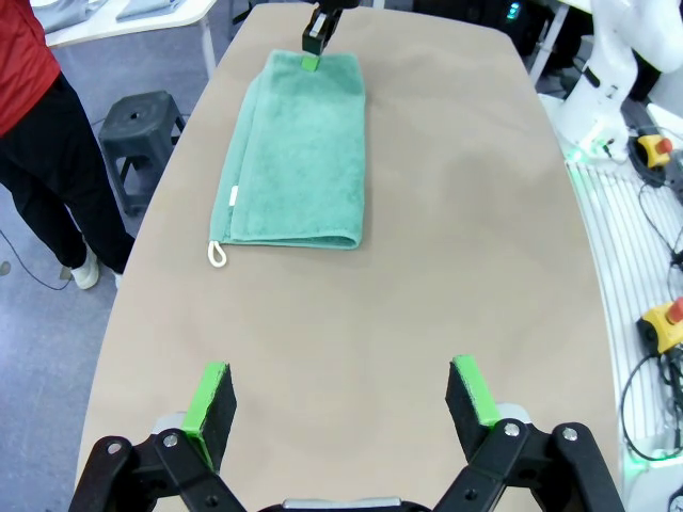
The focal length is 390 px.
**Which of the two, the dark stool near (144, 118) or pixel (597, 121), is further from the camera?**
That's the dark stool near (144, 118).

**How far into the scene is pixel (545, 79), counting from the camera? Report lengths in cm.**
202 cm from the camera.

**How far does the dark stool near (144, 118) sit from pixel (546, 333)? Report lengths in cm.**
They're about 137 cm apart.

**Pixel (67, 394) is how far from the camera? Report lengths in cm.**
That's 113 cm.

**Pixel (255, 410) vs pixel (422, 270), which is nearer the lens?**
Pixel (255, 410) sits closer.

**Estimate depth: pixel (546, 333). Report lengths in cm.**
About 40 cm.

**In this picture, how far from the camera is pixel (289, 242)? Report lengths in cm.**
44 cm, roughly.

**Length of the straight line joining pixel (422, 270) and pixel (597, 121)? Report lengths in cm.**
I'd say 62 cm.

